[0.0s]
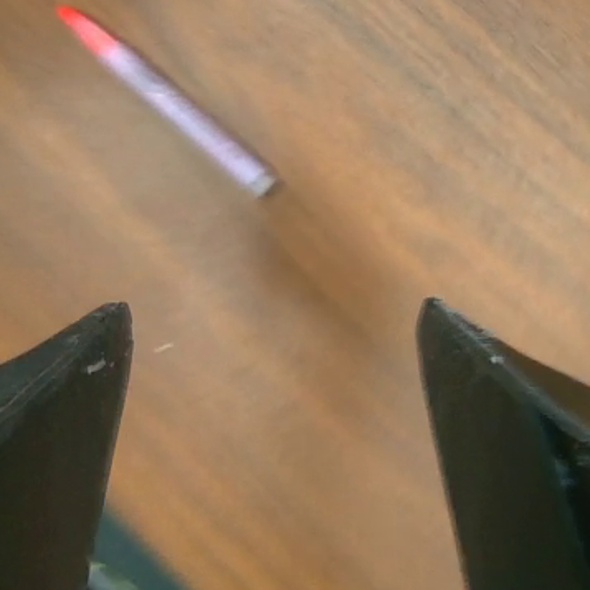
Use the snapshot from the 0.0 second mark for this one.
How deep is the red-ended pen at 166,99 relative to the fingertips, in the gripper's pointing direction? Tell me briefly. The red-ended pen at 166,99: 11.6 cm.
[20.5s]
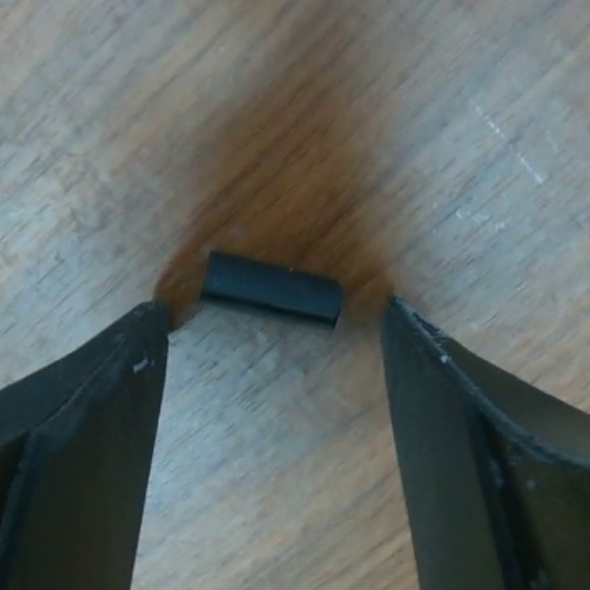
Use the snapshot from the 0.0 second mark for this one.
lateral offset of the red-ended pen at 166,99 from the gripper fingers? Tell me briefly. Roughly 4.1 cm to the left.
